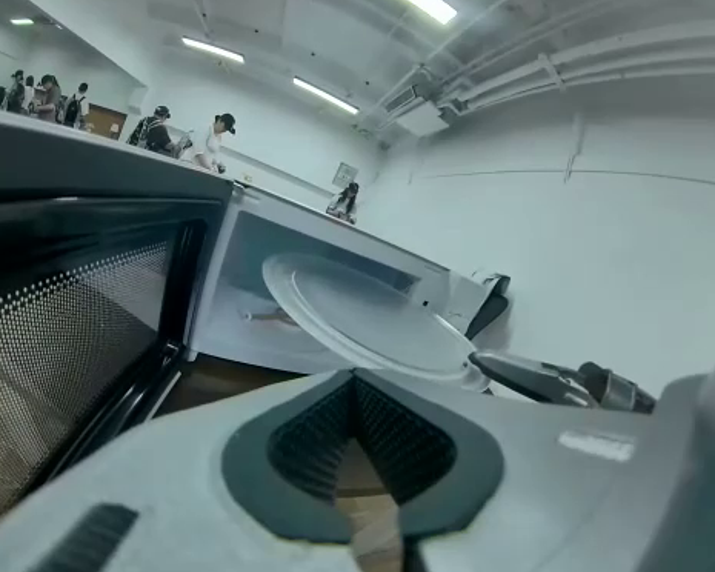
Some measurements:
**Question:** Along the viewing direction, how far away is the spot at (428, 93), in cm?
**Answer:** 254.0 centimetres

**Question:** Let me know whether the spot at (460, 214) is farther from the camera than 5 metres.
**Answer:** No

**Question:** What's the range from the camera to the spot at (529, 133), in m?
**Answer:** 1.815 metres

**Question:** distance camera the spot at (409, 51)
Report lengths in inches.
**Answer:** 83.9 inches

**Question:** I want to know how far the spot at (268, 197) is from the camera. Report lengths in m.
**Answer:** 0.244 metres

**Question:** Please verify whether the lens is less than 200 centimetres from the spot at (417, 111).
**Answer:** No

